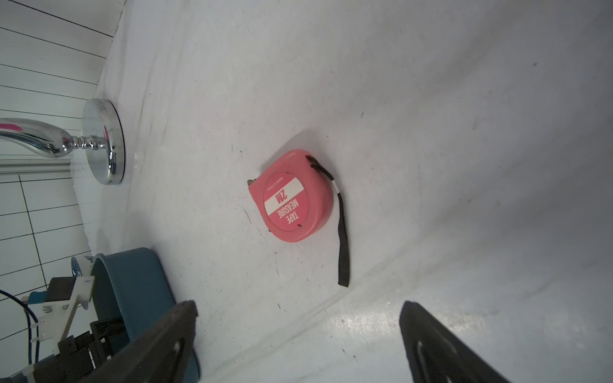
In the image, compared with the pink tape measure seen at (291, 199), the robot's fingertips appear lower.
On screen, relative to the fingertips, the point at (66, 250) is higher.
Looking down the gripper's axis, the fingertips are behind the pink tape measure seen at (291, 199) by 73 millimetres.
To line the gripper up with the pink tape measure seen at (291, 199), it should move 6 millimetres to the left and 15 millimetres up.
